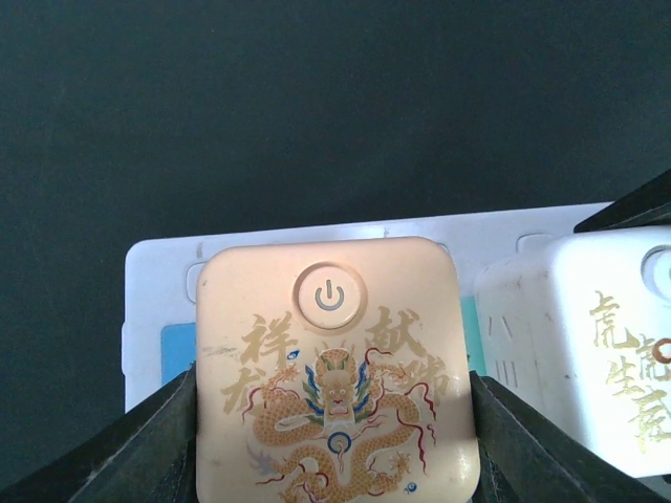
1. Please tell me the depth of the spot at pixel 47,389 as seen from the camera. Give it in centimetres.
about 16.8 cm
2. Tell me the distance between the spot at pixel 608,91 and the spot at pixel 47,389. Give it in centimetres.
about 29.1 cm
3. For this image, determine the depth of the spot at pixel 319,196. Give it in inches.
about 7.4 in
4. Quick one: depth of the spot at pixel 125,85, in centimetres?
about 19.5 cm
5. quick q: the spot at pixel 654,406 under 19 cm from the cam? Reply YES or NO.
YES
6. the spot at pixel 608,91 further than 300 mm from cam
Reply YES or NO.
NO
